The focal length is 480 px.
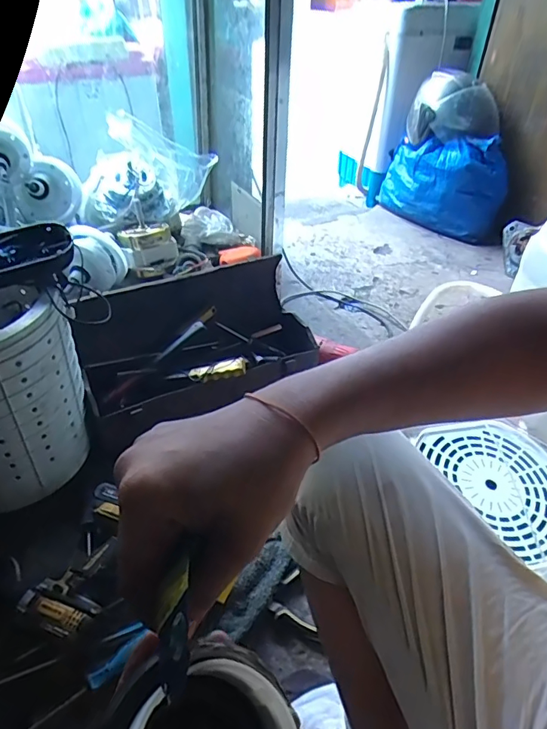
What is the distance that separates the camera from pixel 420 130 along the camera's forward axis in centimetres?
157.1

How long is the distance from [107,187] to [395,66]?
1.168 metres

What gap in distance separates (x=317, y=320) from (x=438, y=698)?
958 millimetres

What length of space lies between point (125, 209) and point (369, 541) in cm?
89.0

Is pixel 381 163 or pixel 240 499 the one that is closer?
pixel 240 499

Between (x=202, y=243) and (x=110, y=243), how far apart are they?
0.220m

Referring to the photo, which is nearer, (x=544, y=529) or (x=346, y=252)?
(x=544, y=529)

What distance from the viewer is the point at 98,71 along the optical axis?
41.28 inches

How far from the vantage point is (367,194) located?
6.438 ft

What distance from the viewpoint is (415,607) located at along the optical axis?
402 millimetres

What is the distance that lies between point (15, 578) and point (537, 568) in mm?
780

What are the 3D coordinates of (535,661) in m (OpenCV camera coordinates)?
(0.205, 0.232, 0.377)

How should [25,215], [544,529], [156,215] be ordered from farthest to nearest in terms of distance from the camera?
[156,215]
[25,215]
[544,529]

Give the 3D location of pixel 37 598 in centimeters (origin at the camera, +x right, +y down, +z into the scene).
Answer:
(-31.8, 31.6, 65.0)

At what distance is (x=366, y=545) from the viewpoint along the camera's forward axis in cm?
42.6

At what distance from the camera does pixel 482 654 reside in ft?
1.247

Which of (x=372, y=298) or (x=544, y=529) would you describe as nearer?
(x=544, y=529)

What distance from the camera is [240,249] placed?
1.076 meters

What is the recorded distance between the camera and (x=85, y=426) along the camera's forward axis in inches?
32.40

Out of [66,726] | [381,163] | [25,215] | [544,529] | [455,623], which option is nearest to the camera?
[455,623]

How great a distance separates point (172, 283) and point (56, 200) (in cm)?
33.4

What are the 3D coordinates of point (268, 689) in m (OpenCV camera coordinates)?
(-0.002, 0.146, 0.217)

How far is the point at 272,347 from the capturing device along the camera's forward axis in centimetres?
101.6
